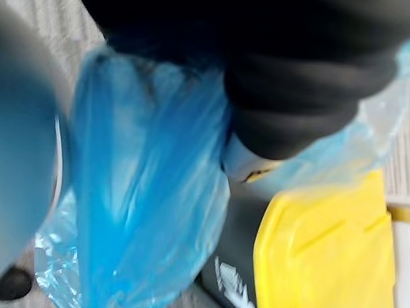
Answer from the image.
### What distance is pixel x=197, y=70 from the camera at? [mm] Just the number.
99

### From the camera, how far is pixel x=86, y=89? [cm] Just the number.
10.2

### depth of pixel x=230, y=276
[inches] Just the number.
15.7

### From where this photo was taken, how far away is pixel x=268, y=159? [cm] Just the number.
8.5

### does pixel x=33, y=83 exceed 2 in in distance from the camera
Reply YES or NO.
YES

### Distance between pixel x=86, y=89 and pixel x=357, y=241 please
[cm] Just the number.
41.1

